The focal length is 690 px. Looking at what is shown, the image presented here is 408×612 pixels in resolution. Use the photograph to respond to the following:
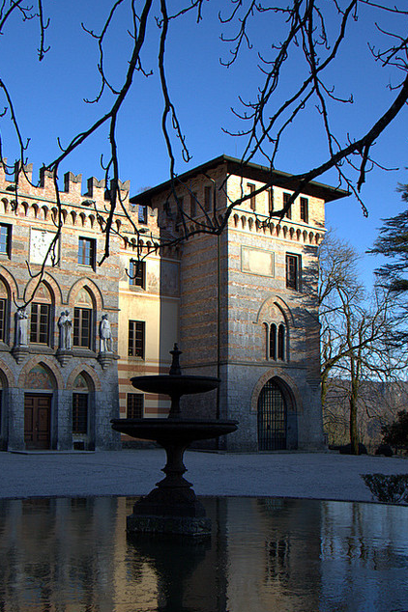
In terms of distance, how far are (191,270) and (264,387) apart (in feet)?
23.3

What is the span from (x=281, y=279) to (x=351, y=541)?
93.7 ft

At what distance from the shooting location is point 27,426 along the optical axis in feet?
99.7

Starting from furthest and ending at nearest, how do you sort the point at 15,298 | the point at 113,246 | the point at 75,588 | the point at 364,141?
the point at 113,246 → the point at 15,298 → the point at 75,588 → the point at 364,141

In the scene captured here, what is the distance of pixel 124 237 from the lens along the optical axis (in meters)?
3.67

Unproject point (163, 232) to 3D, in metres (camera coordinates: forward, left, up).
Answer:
(35.57, 2.06, 3.77)

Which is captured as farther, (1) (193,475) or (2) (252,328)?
(2) (252,328)

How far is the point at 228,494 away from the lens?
12557mm

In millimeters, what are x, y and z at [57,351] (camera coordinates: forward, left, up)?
(31041, 6628, -2079)

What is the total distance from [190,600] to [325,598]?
976 millimetres

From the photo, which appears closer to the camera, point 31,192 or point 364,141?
point 364,141

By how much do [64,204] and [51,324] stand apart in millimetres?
5615

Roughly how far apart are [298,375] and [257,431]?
3771mm

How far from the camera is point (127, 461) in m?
24.0

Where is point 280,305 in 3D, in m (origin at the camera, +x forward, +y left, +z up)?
(35.58, -3.93, 0.01)

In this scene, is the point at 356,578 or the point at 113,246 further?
the point at 113,246

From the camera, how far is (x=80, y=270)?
32.5 meters

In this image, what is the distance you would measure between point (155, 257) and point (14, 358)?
9338 mm

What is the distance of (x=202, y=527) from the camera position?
768cm

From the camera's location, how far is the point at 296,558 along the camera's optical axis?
6478mm

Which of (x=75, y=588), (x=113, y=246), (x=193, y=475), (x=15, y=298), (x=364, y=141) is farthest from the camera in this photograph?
(x=113, y=246)

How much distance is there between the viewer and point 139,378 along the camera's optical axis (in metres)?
8.79

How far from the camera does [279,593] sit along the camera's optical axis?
5104 mm
